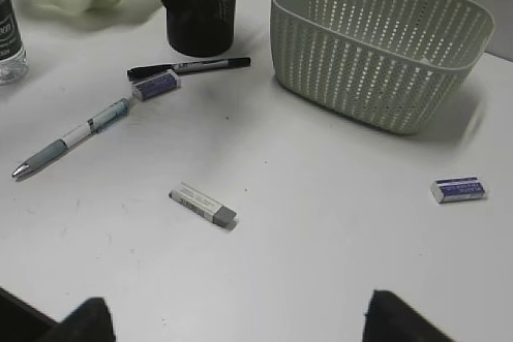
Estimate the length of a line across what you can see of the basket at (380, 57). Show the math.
True span ≈ 18.9 cm
Opposite edges: (274, 68), (473, 68)
Span in pixels = 473 − 274 = 199 px
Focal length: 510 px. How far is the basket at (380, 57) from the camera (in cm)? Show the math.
Depth = focal length × true span / span in pixels = 510 × 18.9 / 199 = 48.4 cm
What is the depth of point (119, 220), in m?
0.415
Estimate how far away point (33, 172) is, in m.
0.438
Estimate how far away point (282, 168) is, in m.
0.468
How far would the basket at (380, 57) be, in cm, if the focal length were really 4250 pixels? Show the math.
Depth = focal length × true span / span in pixels = 4250 × 18.9 / 199 = 403.6 cm
